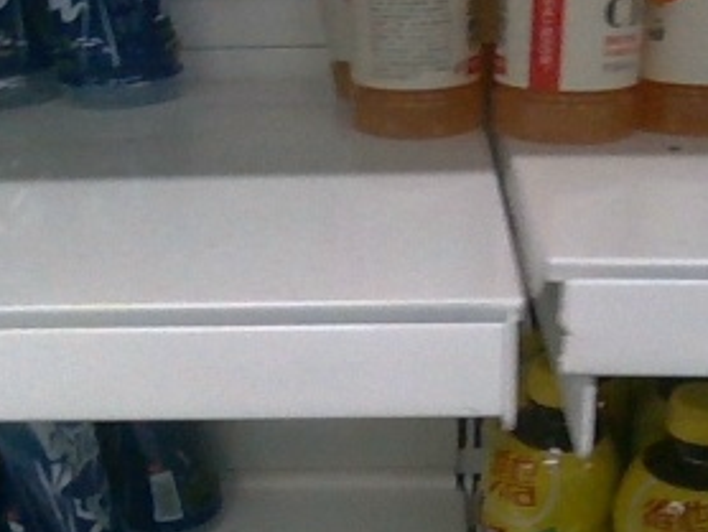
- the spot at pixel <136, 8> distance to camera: 0.576 m.
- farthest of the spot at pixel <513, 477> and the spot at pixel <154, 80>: The spot at pixel <154, 80>.
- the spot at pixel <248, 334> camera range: 0.319 m.
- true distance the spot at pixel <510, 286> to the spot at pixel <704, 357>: 0.064 m.
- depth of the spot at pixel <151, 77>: 0.588 m.
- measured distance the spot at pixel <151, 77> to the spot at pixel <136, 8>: 0.036 m.
